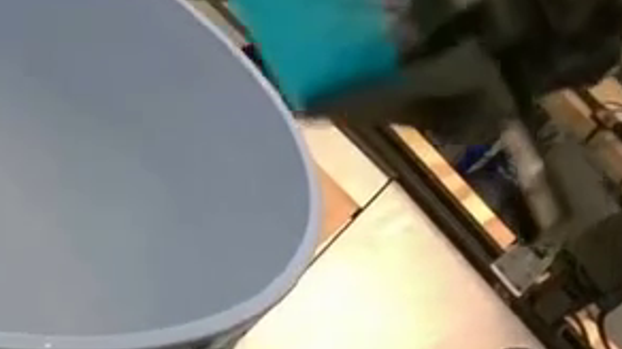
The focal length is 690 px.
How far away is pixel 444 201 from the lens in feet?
2.889

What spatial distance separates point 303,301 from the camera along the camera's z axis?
0.588 meters

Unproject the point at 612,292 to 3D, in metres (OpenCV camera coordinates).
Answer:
(0.339, 0.134, 0.769)

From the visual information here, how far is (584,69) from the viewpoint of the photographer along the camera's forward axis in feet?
0.979

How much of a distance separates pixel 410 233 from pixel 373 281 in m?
0.137

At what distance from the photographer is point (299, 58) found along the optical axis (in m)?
0.312

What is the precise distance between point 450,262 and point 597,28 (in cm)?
54.1

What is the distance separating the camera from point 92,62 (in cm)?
19.8

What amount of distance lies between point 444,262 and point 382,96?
0.520m

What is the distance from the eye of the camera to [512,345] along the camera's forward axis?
2.481 ft

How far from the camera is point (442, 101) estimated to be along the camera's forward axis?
0.996ft

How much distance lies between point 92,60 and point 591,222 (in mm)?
234

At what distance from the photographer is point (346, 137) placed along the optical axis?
863mm

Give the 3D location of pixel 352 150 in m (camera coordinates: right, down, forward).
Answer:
(0.050, -0.028, 0.852)

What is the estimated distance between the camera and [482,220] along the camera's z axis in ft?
3.029

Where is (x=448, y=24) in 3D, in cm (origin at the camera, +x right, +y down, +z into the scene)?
(5.9, -6.4, 31.0)
